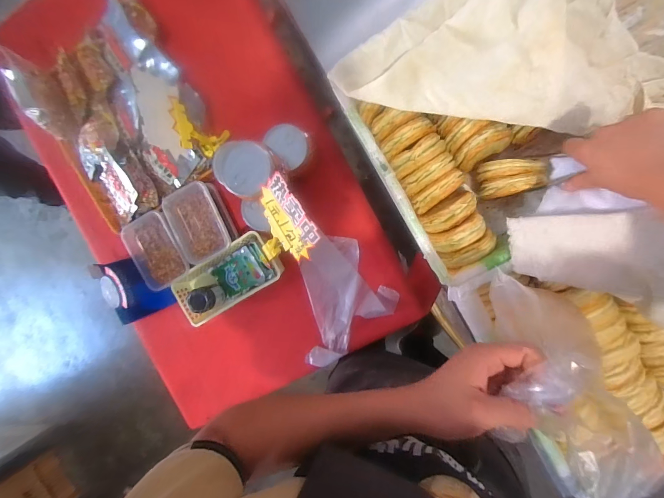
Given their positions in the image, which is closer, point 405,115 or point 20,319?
point 405,115

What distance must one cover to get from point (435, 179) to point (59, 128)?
0.895m

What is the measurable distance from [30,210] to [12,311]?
638 mm

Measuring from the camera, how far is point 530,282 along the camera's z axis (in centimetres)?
56.0

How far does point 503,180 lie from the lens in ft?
1.724

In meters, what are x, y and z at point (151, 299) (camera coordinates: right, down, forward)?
(-0.510, 0.143, 0.908)

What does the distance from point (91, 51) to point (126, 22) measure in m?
0.128

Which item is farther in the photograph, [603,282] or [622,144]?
[603,282]

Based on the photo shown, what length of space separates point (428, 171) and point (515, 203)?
201 millimetres

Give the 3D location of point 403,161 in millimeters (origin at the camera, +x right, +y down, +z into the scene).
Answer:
(124, -151, 554)

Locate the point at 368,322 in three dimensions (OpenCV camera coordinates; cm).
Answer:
(8.9, 17.7, 77.7)

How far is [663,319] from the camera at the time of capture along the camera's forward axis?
1.413 ft

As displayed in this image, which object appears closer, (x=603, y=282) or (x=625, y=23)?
(x=603, y=282)

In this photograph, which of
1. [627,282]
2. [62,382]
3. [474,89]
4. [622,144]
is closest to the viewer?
[622,144]

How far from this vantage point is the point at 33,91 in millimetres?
705

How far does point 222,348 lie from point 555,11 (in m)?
0.950

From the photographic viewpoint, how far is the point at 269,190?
56.3 cm

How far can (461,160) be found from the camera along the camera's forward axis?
55.4 cm

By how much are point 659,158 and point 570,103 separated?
0.201 metres

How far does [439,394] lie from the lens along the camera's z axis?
295 mm

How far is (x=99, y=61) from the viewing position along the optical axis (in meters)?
0.766

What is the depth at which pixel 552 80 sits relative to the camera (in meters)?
0.458

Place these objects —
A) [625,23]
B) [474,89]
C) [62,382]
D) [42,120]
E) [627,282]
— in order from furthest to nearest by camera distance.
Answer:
[62,382]
[42,120]
[625,23]
[474,89]
[627,282]
